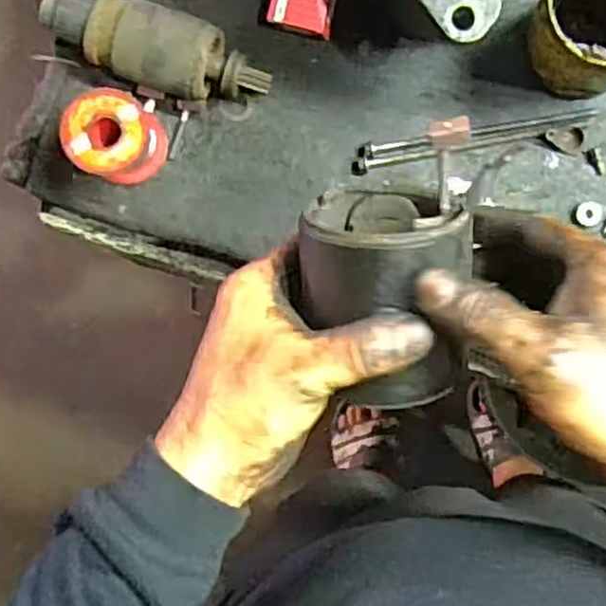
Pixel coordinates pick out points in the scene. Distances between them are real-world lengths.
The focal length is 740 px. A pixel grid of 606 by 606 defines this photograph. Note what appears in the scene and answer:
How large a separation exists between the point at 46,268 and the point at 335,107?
3.031ft

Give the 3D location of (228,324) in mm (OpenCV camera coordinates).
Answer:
(-32, 8, 346)

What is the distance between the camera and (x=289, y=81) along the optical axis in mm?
527

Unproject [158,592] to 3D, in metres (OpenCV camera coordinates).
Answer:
(-0.057, 0.119, 0.332)

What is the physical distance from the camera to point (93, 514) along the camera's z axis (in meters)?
0.328

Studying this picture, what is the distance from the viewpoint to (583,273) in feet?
0.970

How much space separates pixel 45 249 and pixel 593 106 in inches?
41.00

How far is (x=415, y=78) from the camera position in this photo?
50.9cm

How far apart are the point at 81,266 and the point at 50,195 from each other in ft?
2.794

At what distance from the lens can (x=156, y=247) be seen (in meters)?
0.547

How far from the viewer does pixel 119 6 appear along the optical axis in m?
0.474

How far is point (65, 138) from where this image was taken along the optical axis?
1.550 ft

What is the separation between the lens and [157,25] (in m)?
0.476

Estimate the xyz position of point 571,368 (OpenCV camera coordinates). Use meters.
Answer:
(0.103, 0.024, 0.275)

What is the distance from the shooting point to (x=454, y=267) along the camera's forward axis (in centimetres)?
31.6
